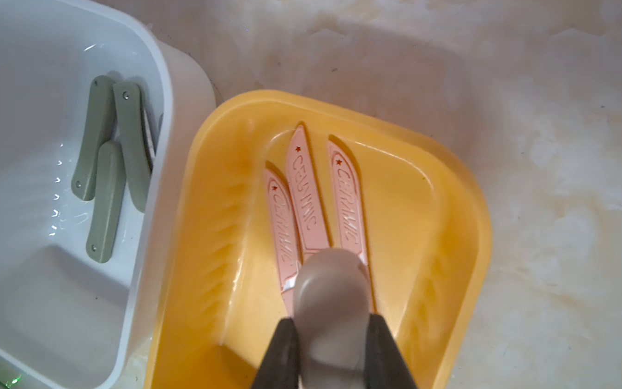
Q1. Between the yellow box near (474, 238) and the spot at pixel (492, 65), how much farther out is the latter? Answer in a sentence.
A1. The depth of the spot at pixel (492, 65) minus the depth of the yellow box near (474, 238) comes out to 3.0 centimeters.

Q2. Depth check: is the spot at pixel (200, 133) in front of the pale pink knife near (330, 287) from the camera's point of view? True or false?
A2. false

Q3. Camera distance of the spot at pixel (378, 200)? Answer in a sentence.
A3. The distance between the lens and the spot at pixel (378, 200) is 21.9 centimeters.

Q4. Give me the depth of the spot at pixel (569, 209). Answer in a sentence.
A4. The distance between the lens and the spot at pixel (569, 209) is 18.7 centimeters.

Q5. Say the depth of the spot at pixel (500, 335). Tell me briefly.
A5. The depth of the spot at pixel (500, 335) is 21.1 centimeters.

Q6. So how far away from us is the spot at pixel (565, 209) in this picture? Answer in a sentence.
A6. From where the picture was taken, the spot at pixel (565, 209) is about 18.7 centimeters away.

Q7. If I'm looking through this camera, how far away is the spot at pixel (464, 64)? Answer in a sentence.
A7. The z-distance from the camera to the spot at pixel (464, 64) is 18.9 centimeters.

